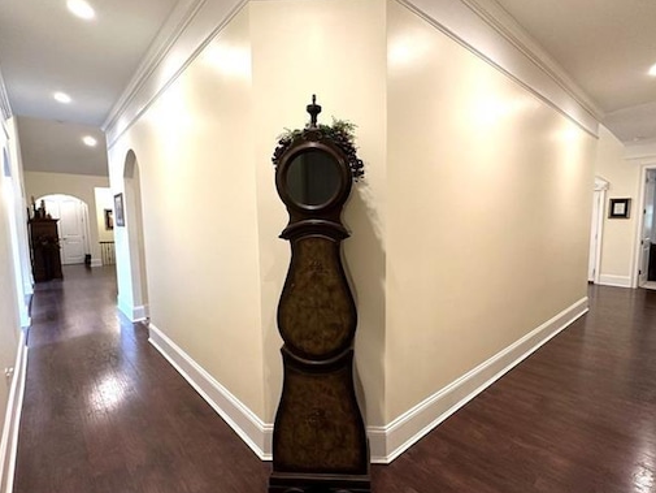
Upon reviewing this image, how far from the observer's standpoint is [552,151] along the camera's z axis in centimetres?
339

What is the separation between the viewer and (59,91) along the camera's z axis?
13.6 ft

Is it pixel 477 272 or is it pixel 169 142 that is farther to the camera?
pixel 169 142

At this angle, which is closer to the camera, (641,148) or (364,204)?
(364,204)

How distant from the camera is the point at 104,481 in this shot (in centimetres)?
190

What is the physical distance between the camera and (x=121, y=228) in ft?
16.2

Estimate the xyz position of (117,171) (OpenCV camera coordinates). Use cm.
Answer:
(-284, -102, 486)

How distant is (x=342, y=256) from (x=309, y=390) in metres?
0.69

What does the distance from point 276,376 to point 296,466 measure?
470mm

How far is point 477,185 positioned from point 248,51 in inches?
68.2

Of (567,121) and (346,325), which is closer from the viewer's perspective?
(346,325)

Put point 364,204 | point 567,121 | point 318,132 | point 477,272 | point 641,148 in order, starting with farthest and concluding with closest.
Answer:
point 641,148
point 567,121
point 477,272
point 364,204
point 318,132

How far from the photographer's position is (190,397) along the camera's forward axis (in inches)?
108

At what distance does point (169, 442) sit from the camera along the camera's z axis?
2.20 m

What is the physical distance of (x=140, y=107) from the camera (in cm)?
365

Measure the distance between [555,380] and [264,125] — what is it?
3015 mm

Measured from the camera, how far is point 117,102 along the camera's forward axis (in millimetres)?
4356

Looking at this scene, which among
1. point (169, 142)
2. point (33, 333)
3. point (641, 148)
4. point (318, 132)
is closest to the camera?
point (318, 132)

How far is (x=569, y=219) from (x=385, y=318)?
3.29m

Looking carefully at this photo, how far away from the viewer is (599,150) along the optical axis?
6.69m

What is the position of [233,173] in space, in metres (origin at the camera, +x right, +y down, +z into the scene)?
(-0.57, -0.44, 2.14)

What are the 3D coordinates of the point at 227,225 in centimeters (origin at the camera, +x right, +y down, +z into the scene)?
(-64, -13, 225)

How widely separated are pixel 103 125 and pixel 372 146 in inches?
205
